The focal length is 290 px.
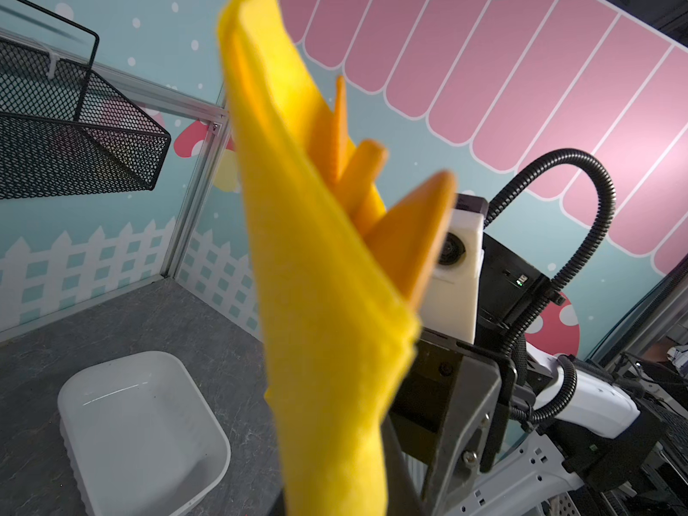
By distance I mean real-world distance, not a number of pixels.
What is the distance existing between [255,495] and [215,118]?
0.753 m

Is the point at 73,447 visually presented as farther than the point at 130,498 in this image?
No

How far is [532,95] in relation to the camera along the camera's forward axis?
551 mm

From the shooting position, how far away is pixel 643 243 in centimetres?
57.3

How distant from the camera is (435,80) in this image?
58.3 centimetres

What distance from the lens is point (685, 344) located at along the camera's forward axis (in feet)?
1.905

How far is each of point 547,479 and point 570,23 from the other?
2.318 feet

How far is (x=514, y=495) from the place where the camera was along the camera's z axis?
1.316 ft

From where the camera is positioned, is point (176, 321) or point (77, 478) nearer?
point (77, 478)

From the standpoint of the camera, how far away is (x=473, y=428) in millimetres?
129

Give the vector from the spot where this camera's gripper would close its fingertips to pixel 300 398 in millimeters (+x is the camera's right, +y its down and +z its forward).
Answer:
(-10, -21, -36)

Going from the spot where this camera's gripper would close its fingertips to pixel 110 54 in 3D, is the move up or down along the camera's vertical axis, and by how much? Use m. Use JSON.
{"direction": "up", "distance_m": 0.338}

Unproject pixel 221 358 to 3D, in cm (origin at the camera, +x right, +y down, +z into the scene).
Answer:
(-27.8, 21.3, 66.5)

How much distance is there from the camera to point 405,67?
59.0 centimetres

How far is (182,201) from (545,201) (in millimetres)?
851

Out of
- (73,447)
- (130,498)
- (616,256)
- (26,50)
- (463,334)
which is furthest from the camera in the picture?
(616,256)

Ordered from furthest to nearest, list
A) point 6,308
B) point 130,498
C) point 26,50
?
point 6,308
point 130,498
point 26,50

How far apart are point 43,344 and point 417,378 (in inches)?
25.75

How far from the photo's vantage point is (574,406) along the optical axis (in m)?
0.325

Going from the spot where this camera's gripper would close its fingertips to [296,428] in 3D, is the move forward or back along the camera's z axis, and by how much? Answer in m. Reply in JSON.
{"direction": "back", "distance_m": 0.034}

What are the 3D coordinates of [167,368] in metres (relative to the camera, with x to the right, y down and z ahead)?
(-0.320, 0.188, 0.536)

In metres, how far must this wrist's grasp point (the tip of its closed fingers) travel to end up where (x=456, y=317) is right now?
0.106

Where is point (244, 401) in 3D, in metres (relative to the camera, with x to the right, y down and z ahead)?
(-0.205, 0.277, 0.609)

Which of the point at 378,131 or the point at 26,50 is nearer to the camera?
the point at 26,50

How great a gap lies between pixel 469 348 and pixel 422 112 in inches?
21.80

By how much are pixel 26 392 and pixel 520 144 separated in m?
0.937

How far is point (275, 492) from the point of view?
3.24 inches
